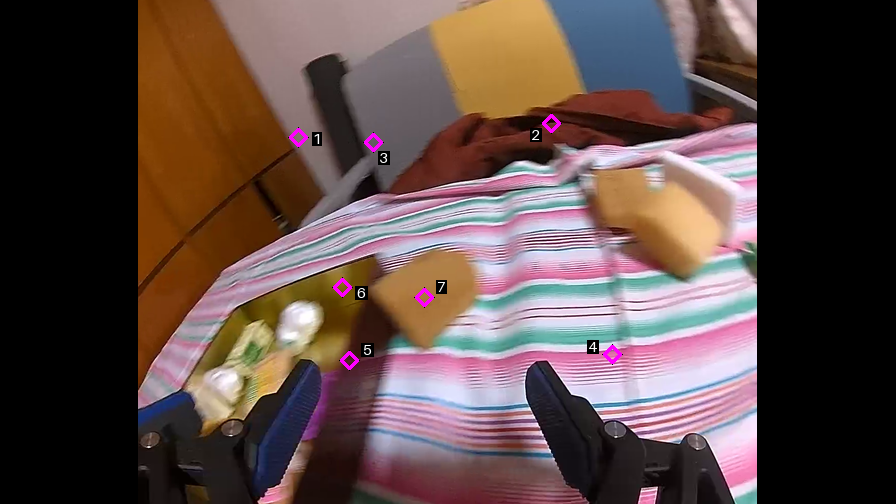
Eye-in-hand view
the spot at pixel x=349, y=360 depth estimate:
7.8 inches.
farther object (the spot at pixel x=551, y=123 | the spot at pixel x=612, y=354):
The spot at pixel x=551, y=123.
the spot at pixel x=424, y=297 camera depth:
9.1 inches.
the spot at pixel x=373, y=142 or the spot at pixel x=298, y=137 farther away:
The spot at pixel x=298, y=137.
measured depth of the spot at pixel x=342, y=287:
12.8 inches.
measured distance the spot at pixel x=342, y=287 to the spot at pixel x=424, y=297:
5.3 inches.
